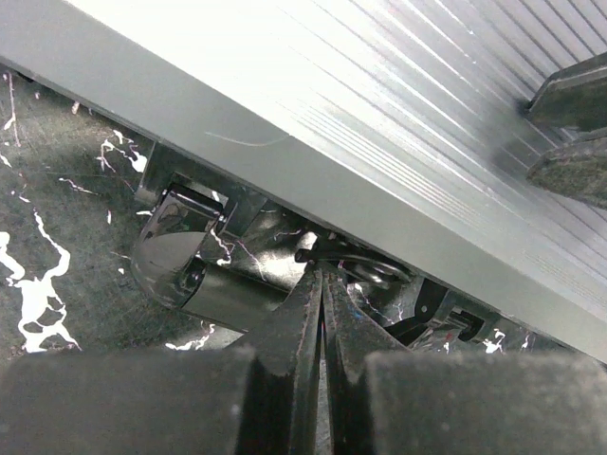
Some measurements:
Distance, pixel (338, 145) to pixel (523, 176)? (Unit: mm)
=> 54 millimeters
Using depth, how far is pixel (72, 175) from pixel (228, 136)? (Unit: mm)
=> 104 millimeters
Using depth, how far is pixel (47, 408) from pixel (542, 158)? (Unit: mm)
=> 94 millimeters
How far back from the lens is pixel (523, 176)? (Unit: mm)
=> 103 millimeters
Is it pixel (345, 174) or pixel (72, 175) that's closer to the camera?
=> pixel (345, 174)
does the camera sit more than 15 millimeters from pixel (47, 408)
Return a boolean.
=> true
Does pixel (228, 136) lie beyond 40 millimeters of the camera? Return a boolean.
=> true
